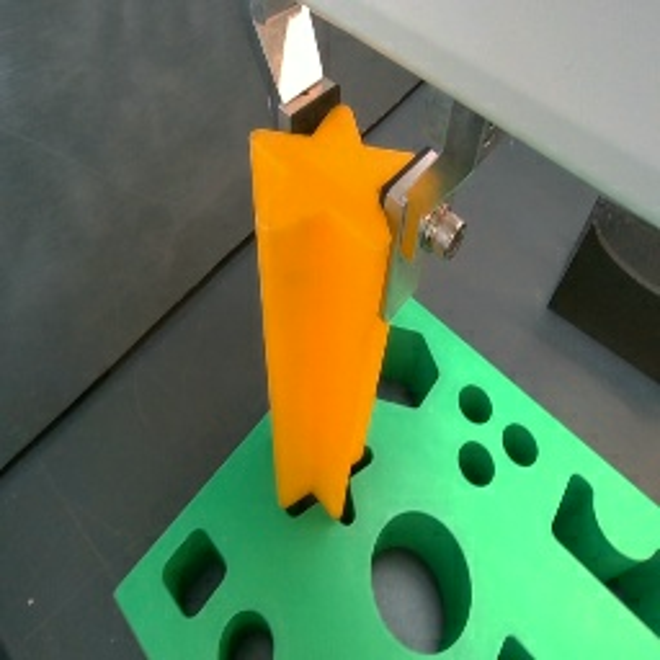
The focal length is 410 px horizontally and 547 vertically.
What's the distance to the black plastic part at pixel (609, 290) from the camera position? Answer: ~0.326 m
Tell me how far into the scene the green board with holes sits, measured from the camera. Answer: ~0.219 m
